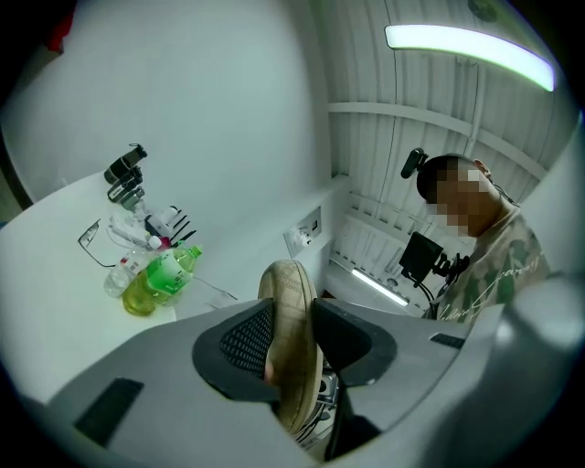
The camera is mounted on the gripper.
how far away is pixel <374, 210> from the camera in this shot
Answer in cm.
188.1 centimeters or so.
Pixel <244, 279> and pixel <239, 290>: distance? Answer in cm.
I'd say 14.7 centimeters.
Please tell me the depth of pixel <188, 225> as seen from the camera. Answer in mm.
Around 866 millimeters.
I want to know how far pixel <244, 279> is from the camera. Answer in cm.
Depth: 130.7 centimeters.
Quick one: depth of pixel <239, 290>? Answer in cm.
About 132.0 centimeters from the camera.
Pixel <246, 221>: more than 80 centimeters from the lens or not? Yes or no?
yes
